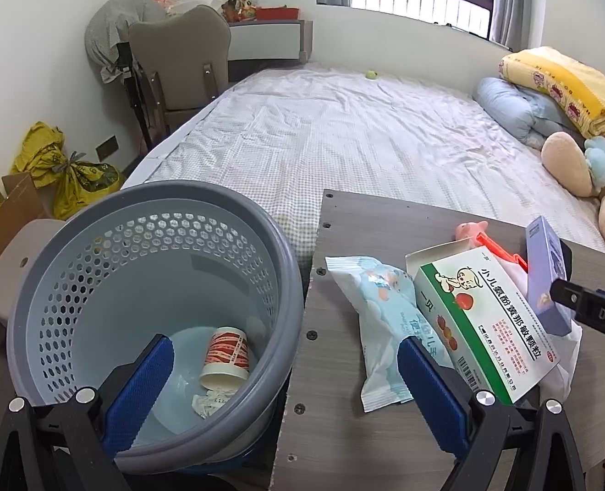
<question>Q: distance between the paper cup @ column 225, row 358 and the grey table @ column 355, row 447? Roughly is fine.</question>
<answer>24 cm.</answer>
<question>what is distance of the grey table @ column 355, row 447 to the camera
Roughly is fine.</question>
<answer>14 cm.</answer>
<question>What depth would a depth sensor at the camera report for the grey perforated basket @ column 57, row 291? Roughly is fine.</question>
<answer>21 cm.</answer>
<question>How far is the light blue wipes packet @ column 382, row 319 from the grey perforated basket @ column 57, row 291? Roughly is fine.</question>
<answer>31 cm.</answer>
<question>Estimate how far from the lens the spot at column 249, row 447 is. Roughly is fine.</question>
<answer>36 cm.</answer>
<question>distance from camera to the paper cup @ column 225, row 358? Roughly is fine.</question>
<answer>34 cm.</answer>
